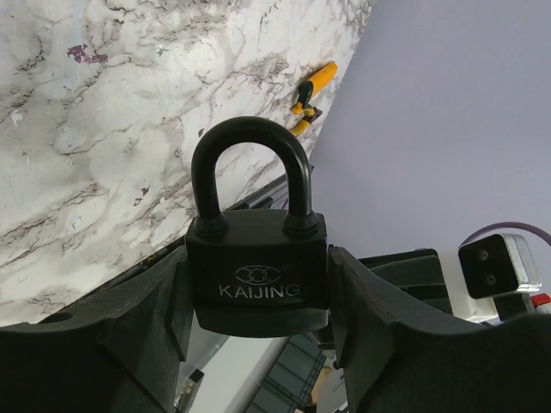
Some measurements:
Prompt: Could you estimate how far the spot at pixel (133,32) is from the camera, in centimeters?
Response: 20.6

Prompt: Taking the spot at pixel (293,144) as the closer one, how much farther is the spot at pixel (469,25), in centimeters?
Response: 48.2

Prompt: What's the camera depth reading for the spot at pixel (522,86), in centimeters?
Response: 59.2

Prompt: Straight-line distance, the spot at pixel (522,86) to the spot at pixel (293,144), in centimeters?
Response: 67.4

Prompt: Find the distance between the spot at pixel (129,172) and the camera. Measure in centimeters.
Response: 27.0

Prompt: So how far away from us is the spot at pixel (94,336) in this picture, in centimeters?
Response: 6.7

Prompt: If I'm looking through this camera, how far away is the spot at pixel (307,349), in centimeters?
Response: 282.9

